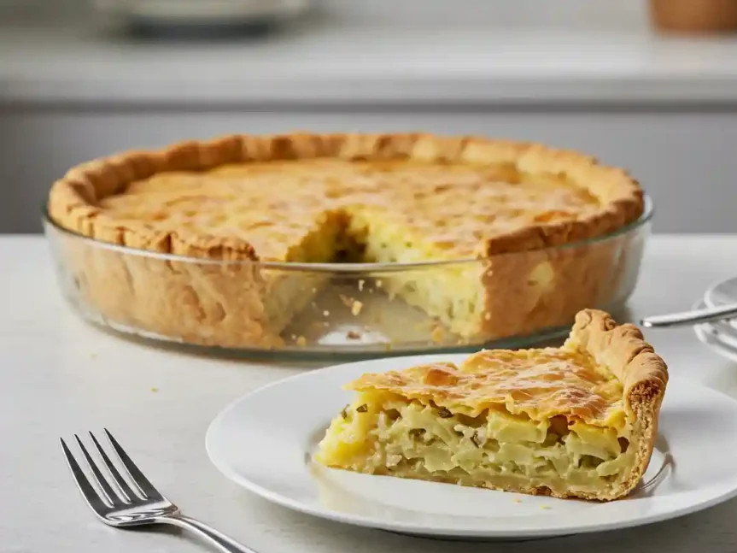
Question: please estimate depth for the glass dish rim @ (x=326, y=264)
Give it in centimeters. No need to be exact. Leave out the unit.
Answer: 88

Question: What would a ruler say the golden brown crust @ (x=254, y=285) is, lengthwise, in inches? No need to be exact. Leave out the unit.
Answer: 10

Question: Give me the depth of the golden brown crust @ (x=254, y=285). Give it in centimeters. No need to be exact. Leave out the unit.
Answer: 89

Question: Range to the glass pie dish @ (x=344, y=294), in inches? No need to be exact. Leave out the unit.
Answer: 35

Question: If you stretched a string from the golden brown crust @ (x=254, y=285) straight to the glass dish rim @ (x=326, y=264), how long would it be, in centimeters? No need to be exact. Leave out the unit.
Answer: 4

